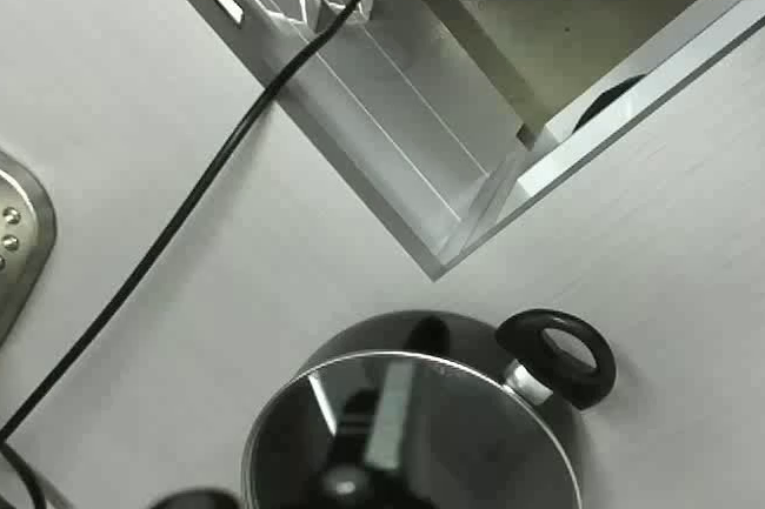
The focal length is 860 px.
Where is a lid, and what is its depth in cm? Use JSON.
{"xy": [399, 420], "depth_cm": 13.3}
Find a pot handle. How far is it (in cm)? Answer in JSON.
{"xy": [583, 382], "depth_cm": 56.0}
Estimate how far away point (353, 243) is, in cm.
66.3
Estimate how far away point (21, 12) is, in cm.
63.1
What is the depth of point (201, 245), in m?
0.687
